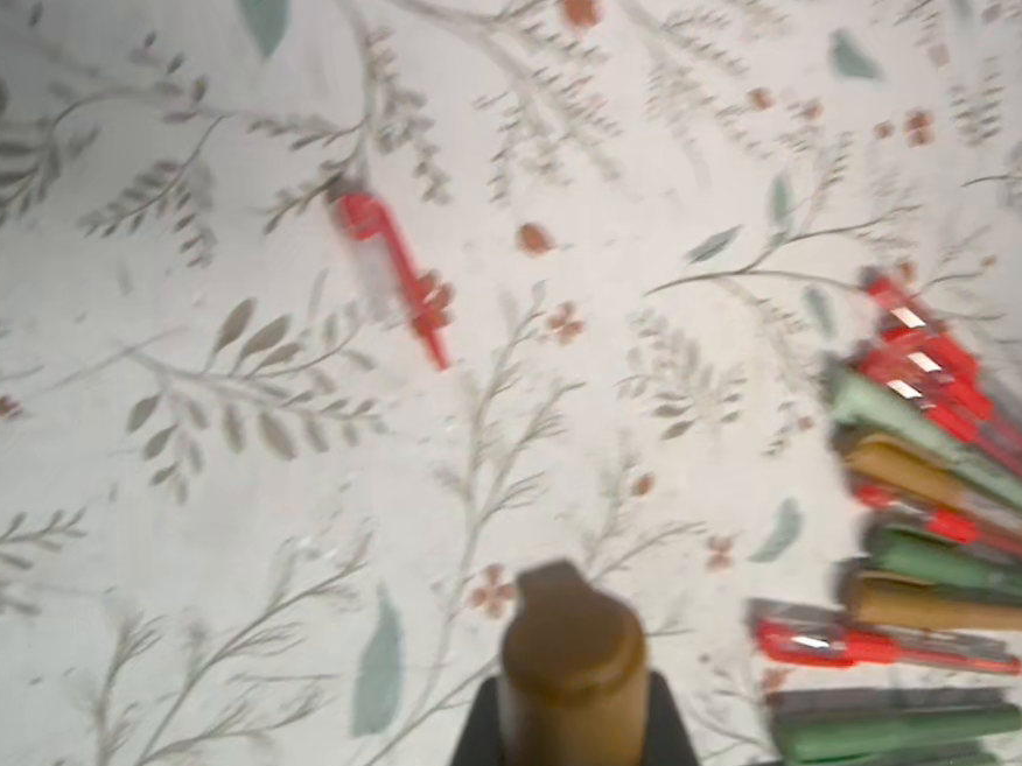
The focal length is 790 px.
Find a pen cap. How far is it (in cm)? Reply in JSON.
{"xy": [592, 652], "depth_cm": 6.2}
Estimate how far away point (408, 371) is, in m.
0.22
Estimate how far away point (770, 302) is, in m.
0.29
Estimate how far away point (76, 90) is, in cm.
18.3
